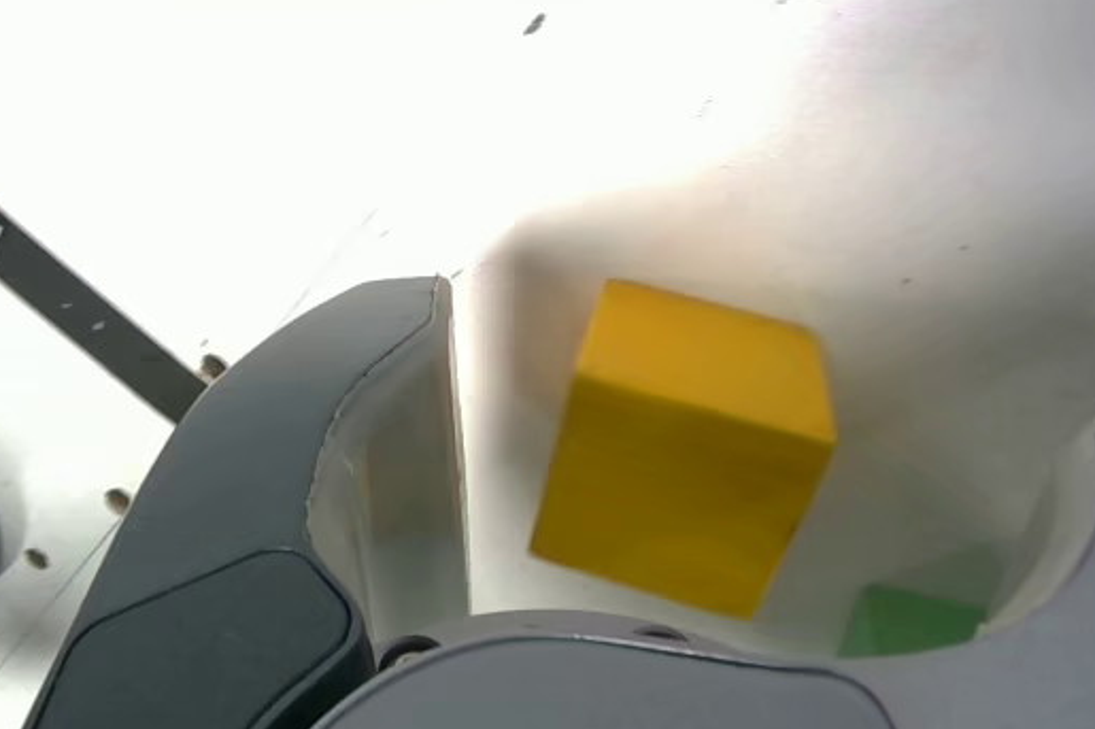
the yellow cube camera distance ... 128mm
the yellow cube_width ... 39mm
